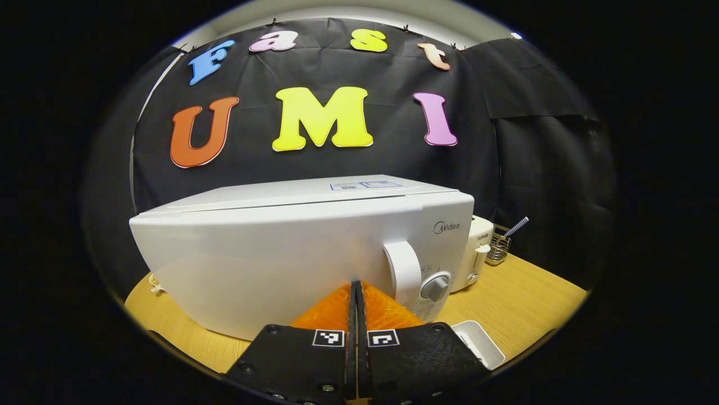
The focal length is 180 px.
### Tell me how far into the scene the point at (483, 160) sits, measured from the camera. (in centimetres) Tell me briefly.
Estimated at 65.0 cm.

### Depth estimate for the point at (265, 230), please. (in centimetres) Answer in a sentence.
I'd estimate 11.3 cm.

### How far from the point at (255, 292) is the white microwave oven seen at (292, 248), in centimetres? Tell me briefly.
Around 6.7 cm.

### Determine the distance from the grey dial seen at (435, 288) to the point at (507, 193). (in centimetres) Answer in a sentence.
The distance is about 80.4 cm.

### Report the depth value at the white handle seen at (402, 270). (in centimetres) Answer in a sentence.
It's 11.8 cm away.

